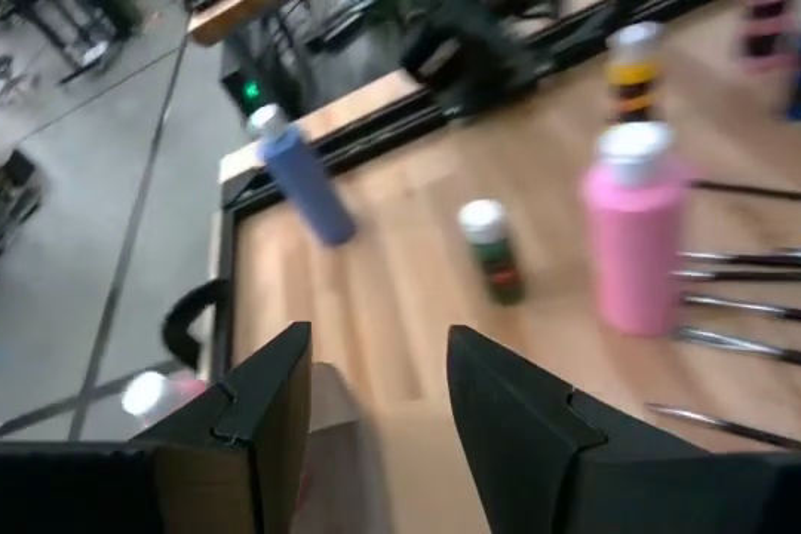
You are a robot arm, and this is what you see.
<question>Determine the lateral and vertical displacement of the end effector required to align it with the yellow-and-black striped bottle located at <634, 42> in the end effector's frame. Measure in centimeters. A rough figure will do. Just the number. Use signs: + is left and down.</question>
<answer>(-23, -10)</answer>
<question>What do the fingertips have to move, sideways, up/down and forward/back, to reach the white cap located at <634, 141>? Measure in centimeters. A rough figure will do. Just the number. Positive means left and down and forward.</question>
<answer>(-14, -3, 15)</answer>
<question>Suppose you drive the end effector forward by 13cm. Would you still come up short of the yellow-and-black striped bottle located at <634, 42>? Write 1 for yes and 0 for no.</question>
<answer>1</answer>
